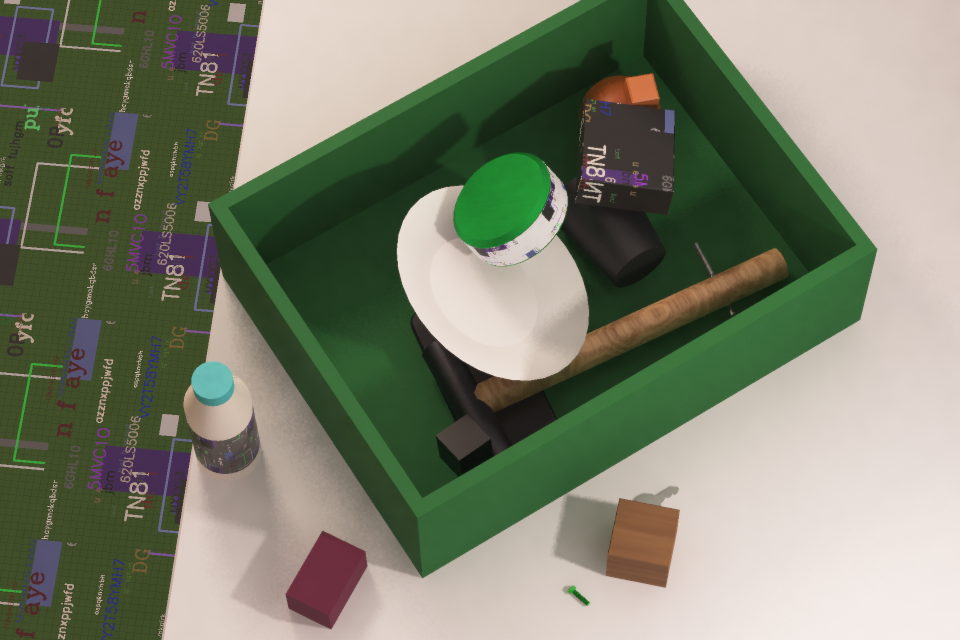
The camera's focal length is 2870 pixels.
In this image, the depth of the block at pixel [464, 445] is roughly 212 cm.
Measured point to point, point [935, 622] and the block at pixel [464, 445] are 37 cm apart.
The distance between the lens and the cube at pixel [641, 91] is 223 cm.
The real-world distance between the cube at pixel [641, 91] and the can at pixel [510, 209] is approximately 16 cm.
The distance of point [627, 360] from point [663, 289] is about 7 cm.
